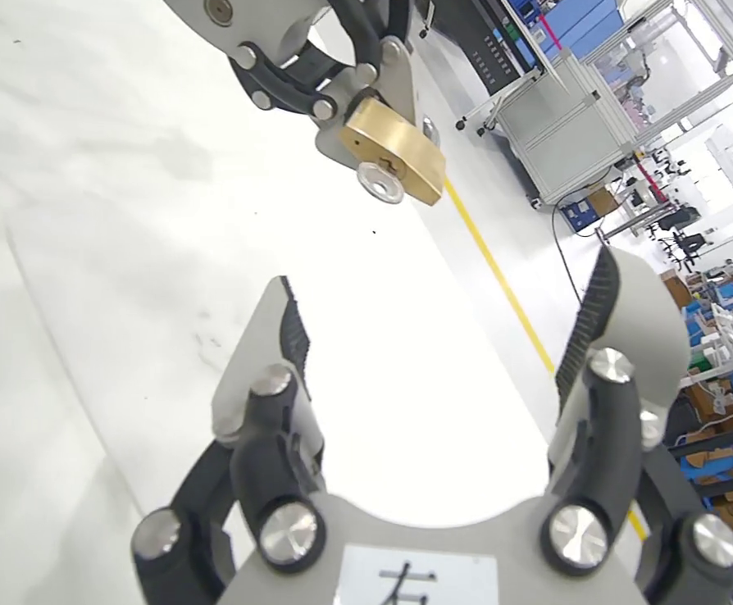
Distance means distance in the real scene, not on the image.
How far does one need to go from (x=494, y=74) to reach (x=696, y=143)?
3.528 meters

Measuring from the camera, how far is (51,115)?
0.270 metres

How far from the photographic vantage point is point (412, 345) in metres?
0.390

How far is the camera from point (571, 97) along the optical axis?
248.6cm

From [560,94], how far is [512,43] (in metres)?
0.501

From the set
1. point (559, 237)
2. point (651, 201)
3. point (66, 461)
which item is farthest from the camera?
point (651, 201)

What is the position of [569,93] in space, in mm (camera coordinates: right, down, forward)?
(1446, -1484, 2485)

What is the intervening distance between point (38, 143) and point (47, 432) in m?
0.180

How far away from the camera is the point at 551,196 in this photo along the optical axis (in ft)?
9.130

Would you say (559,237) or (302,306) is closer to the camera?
(302,306)

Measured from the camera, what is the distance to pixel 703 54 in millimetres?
2047

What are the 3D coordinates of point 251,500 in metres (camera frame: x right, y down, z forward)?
(-0.019, 0.034, 0.072)

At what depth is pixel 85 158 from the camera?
0.898 feet

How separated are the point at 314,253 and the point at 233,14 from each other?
228mm

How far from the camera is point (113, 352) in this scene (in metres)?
0.241

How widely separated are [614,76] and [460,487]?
3.296m

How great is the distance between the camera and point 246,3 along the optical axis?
137 mm

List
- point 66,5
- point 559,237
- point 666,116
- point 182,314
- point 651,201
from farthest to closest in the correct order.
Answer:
point 651,201, point 559,237, point 666,116, point 66,5, point 182,314

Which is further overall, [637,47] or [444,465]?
[637,47]

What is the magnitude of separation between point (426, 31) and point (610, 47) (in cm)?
145.7

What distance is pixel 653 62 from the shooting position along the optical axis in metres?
2.317

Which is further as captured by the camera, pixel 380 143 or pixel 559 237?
pixel 559 237

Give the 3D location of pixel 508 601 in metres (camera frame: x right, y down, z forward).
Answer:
(0.019, 0.040, 0.052)
